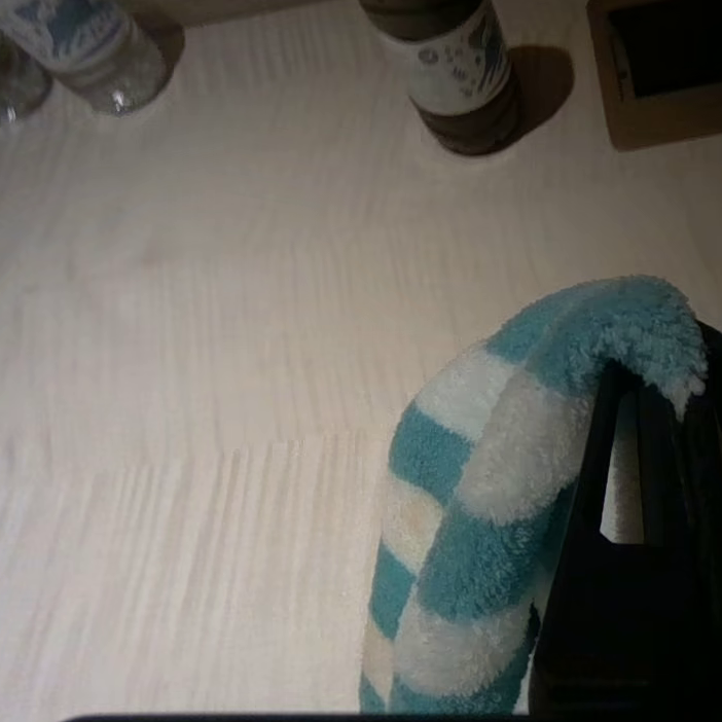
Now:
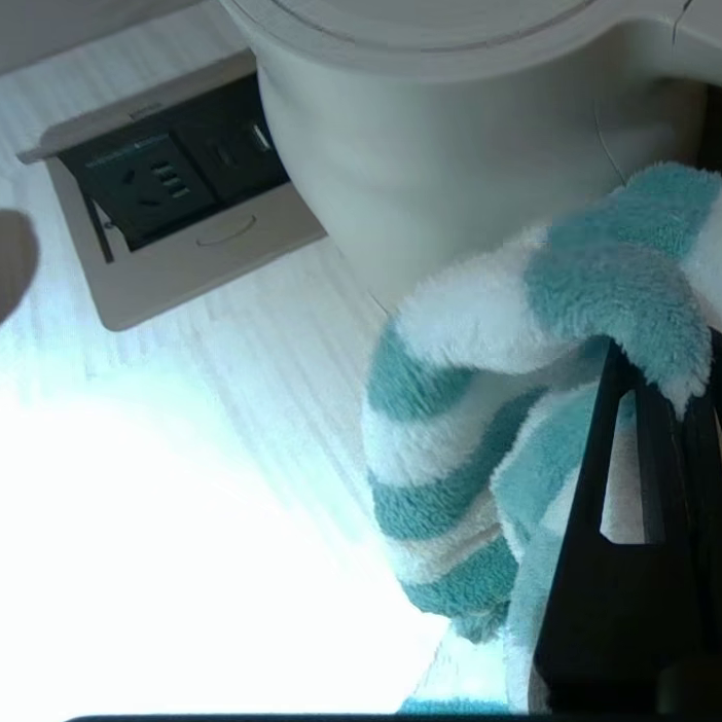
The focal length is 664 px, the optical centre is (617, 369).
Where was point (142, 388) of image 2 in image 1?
[631, 196]
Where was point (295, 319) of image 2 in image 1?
out of view
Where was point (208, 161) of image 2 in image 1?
[719, 41]
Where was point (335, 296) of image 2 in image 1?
out of view
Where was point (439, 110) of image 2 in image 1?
out of view
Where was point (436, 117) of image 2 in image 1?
out of view
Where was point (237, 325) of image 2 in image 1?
[711, 170]
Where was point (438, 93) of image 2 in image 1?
out of view
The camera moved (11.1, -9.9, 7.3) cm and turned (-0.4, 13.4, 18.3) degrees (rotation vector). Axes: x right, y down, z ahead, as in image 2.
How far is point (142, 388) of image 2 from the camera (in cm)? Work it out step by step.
In image 1: (631, 196)
Lens distortion: small
Without the rotation = (631, 196) rotated by (0.4, -13.4, -18.3) degrees = (418, 215)
Disparity in x = 418 - 142 = 276 px
Pixels from centre = 418 - 617 = -199 px
Depth = (focal length * move right - pixels from centre * move ahead) / disparity = (664 * 11.1 - (-199) * 7.3) / 276 = (7370.4 - (-1452.7)) / 276 = 8823.1 / 276 = 32.0 cm
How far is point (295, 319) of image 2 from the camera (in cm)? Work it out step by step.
In image 1: out of view, so can't triangulate
Depth by eye ~ 32.6 cm
